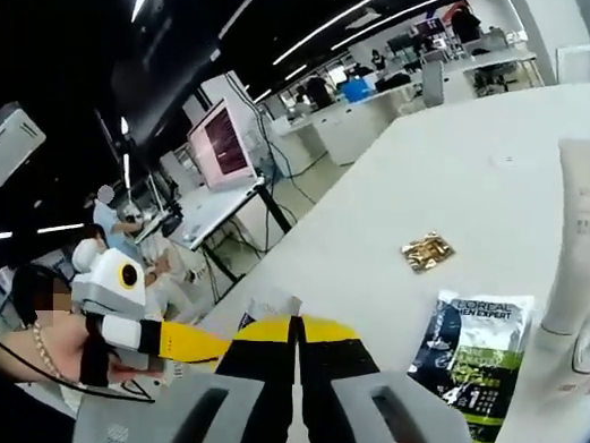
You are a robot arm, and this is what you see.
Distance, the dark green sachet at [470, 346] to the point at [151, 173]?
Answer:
150.2 centimetres.
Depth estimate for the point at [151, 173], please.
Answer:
120.3 centimetres.
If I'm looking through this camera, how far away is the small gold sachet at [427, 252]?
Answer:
30.2 centimetres.
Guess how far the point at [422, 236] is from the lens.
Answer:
33.4 centimetres.
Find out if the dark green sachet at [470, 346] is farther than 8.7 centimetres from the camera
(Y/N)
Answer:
Y.
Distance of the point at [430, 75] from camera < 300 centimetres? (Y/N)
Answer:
Y.
